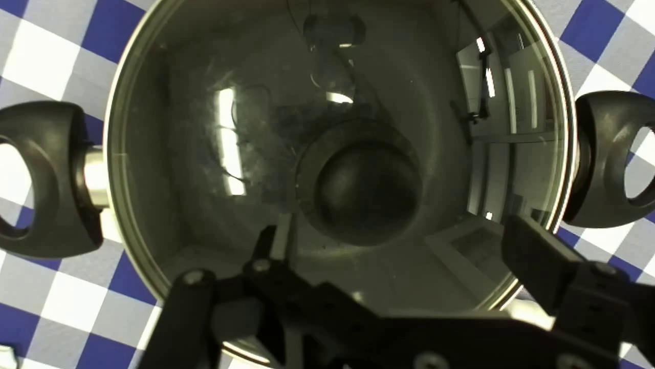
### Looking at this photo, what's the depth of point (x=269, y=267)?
about 11.4cm

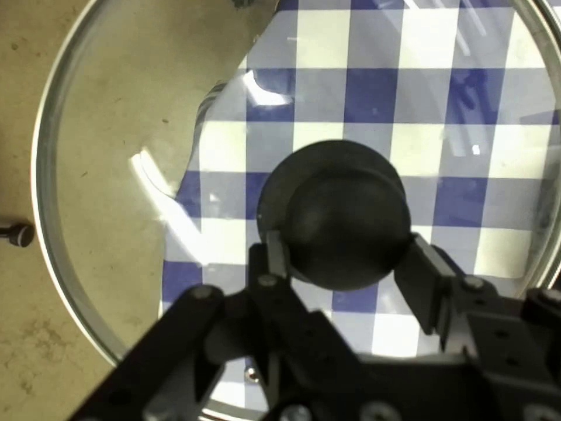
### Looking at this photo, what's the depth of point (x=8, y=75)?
about 123.2cm

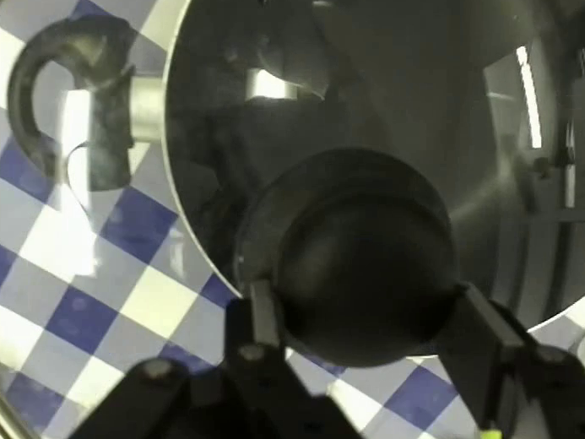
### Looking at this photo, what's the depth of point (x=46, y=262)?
about 42.1cm

